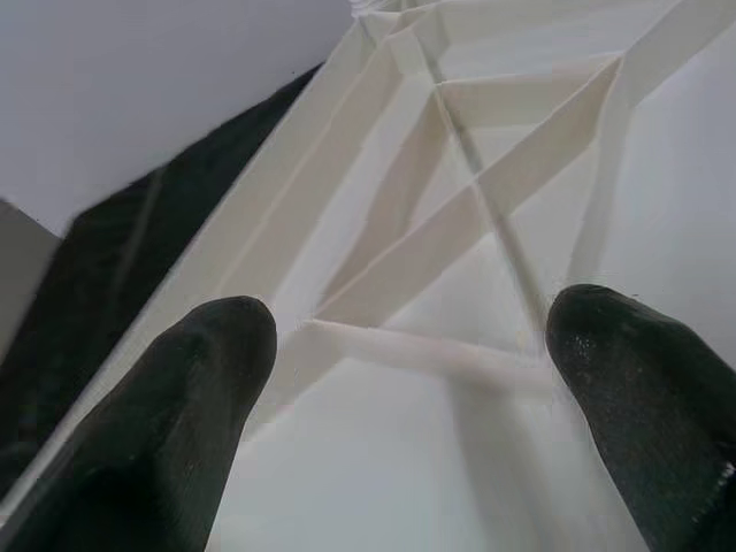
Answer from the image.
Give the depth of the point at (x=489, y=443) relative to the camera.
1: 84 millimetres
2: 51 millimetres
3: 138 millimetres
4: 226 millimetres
3

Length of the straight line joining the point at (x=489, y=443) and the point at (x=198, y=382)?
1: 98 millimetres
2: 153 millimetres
1

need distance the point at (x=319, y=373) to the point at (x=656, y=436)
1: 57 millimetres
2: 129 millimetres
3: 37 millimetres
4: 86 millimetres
2

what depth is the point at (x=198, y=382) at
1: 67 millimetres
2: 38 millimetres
1

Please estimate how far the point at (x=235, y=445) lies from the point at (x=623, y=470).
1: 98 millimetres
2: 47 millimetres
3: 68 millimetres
3

